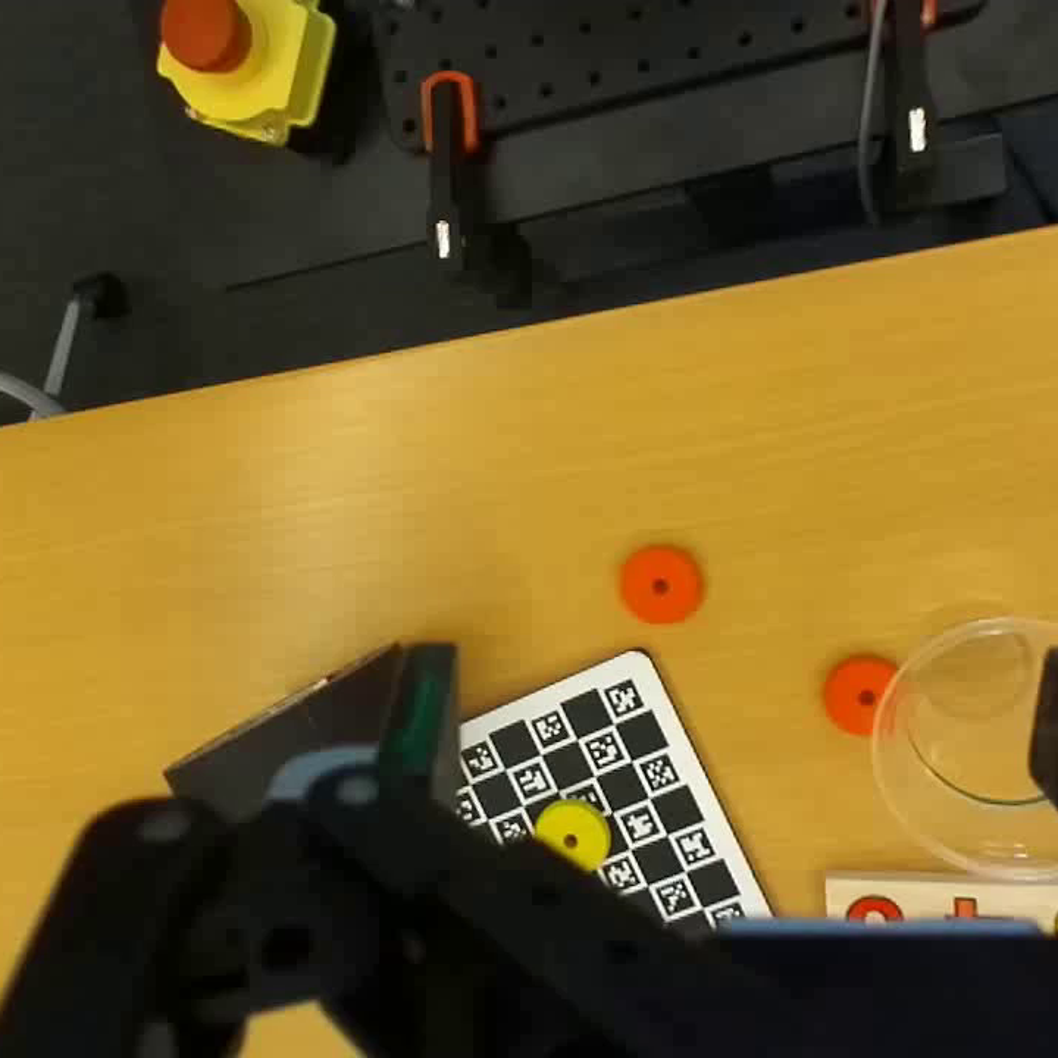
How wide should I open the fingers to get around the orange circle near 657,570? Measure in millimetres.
38 millimetres

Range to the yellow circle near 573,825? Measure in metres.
0.525 metres

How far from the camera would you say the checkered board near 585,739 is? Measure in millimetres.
523 millimetres

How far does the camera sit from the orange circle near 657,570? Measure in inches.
19.8 inches

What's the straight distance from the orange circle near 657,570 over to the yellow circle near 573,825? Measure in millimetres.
132 millimetres

